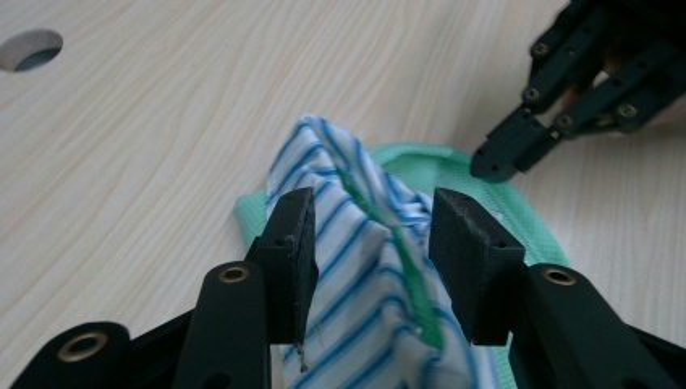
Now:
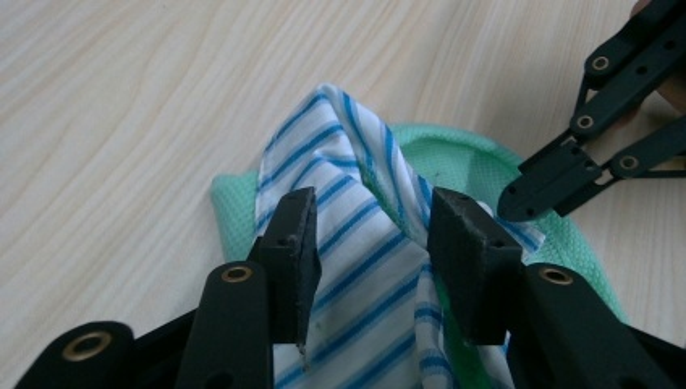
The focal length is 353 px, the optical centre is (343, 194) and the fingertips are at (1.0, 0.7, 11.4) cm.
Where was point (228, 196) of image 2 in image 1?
[246, 210]
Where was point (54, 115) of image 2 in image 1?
[114, 157]
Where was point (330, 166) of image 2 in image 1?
[315, 176]
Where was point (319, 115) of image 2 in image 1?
[304, 139]
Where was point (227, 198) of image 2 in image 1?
[245, 212]
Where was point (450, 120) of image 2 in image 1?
[431, 139]
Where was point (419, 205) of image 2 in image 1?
[388, 198]
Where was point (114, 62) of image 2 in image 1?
[157, 112]
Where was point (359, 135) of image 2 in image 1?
[337, 149]
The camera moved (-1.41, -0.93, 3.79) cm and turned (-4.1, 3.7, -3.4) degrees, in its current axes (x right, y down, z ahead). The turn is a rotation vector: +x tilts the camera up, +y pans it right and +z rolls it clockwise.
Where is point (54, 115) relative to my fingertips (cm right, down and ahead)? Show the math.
In image 1: (114, 157)
Lens distortion: small
With the camera's turn undone = (114, 157) rotated by (4.1, -3.7, 3.4) degrees = (81, 114)
Shift in x = 81 - 54 = 27 px
Pixels from centre = 81 - 343 = -262 px
Depth = (focal length * move right - pixels from centre * move ahead) / shift = (353 * (-1.41) - (-262) * 3.79) / 27 = (-497.73 - (-992.98)) / 27 = 495.25 / 27 = 18.3 cm
Right of the camera: about -15.2 cm
Down from the camera: about -4.1 cm
Offset = (right, down, depth) - fingertips = (-15.2, -4.1, 18.3) - (1.0, 0.7, 11.4) = (-16.2, -4.8, 6.9) cm
Between the fingers? no
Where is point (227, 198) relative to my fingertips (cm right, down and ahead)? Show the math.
In image 1: (245, 212)
Lens distortion: small
With the camera's turn undone = (245, 212) rotated by (4.1, -3.7, 3.4) degrees = (220, 180)
Shift in y = 180 - 198 = -18 px
Pixels from centre = 180 - 194 = -14 px
Depth = (focal length * move down - pixels from centre * move ahead) / shift = (353 * (-0.93) - (-14) * 3.79) / (-18) = (-328.29 - (-53.06)) / (-18) = -275.23 / (-18) = 15.3 cm
Right of the camera = (x - centre x) * depth / focal length = (227 - 343) * 15.3 / 353 = -5.0 cm
Down from the camera = (y - centre y) * depth / focal length = (198 - 194) * 15.3 / 353 = 0.2 cm
Offset = (right, down, depth) - fingertips = (-5.0, 0.2, 15.3) - (1.0, 0.7, 11.4) = (-6.0, -0.5, 3.9) cm
Between the fingers? no
